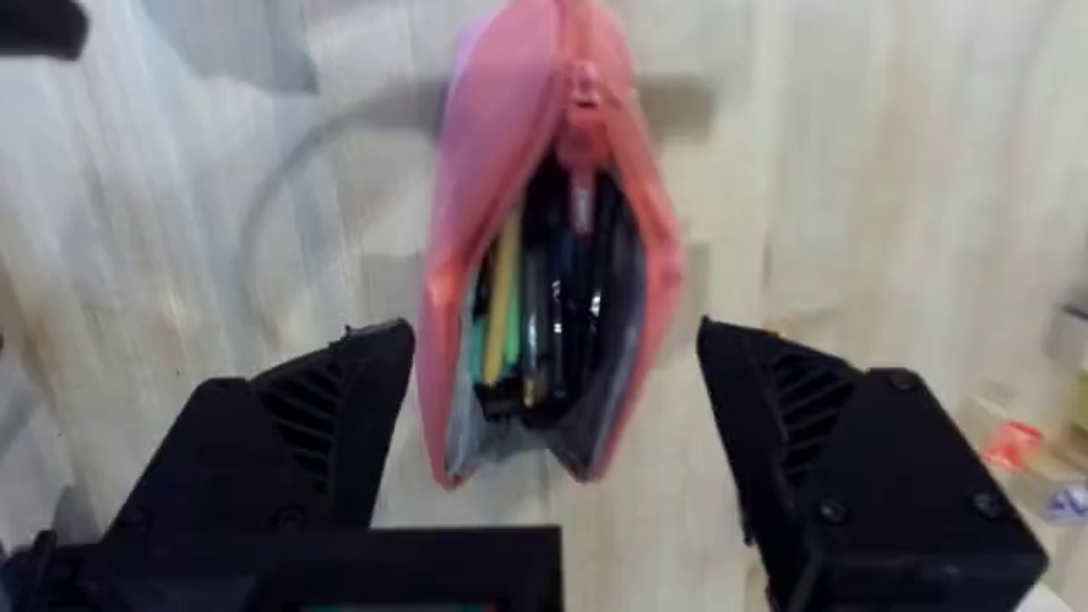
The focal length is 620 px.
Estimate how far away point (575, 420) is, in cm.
31.6
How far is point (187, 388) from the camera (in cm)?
34.2
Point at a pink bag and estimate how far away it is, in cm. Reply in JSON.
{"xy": [541, 99], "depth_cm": 21.8}
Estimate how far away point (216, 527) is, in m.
0.104
